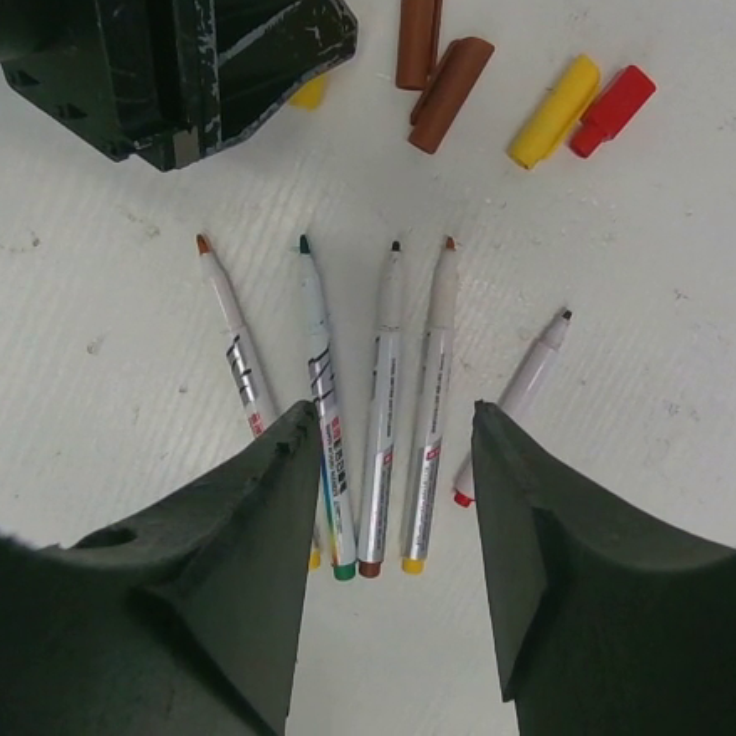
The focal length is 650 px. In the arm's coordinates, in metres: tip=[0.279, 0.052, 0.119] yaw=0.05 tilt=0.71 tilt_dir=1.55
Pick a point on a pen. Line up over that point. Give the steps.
Pen: at (391, 295)
Where the gripper would land: (383, 343)
Offset right in the picture ≈ 0.003 m
Offset up in the picture ≈ 0.017 m
Picture right, in the arm's axes = (cos(yaw), sin(yaw)) = (cos(0.05), sin(0.05)) = (0.999, 0.050)
Picture up, in the arm's axes = (-sin(yaw), cos(yaw)) = (-0.050, 0.999)
Move = offset right × picture right + offset up × picture up = 0.003 × (0.999, 0.050) + 0.017 × (-0.050, 0.999) = (0.002, 0.017) m
Target = tip + move = (0.279, 0.052) + (0.002, 0.017) = (0.281, 0.069) m
Distance to move = √(0.002² + 0.017²) = 0.017 m
Lined up already (within 0.02 m)? 0.017 < 0.02, so yes
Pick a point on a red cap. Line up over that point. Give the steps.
Red cap: at (629, 89)
Where the gripper would land: (383, 343)
Offset right in the picture ≈ 0.087 m
Offset up in the picture ≈ 0.090 m
Picture right, in the arm's axes = (cos(yaw), sin(yaw)) = (cos(0.05), sin(0.05)) = (0.999, 0.050)
Picture up, in the arm's axes = (-sin(yaw), cos(yaw)) = (-0.050, 0.999)
Move = offset right × picture right + offset up × picture up = 0.087 × (0.999, 0.050) + 0.090 × (-0.050, 0.999) = (0.082, 0.094) m
Target = tip + move = (0.279, 0.052) + (0.082, 0.094) = (0.361, 0.146) m
Distance to move = √(0.082² + 0.094²) = 0.125 m
Lined up already (within 0.02 m)? 0.125 ≥ 0.02, so no
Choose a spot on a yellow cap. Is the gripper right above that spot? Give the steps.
Yellow cap: at (547, 128)
Where the gripper would land: (383, 343)
Offset right in the picture ≈ 0.058 m
Offset up in the picture ≈ 0.076 m
Picture right, in the arm's axes = (cos(yaw), sin(yaw)) = (cos(0.05), sin(0.05)) = (0.999, 0.050)
Picture up, in the arm's axes = (-sin(yaw), cos(yaw)) = (-0.050, 0.999)
Move = offset right × picture right + offset up × picture up = 0.058 × (0.999, 0.050) + 0.076 × (-0.050, 0.999) = (0.054, 0.079) m
Target = tip + move = (0.279, 0.052) + (0.054, 0.079) = (0.333, 0.131) m
Distance to move = √(0.054² + 0.079²) = 0.096 m
Lined up (within 0.02 m)? 0.096 ≥ 0.02, so no
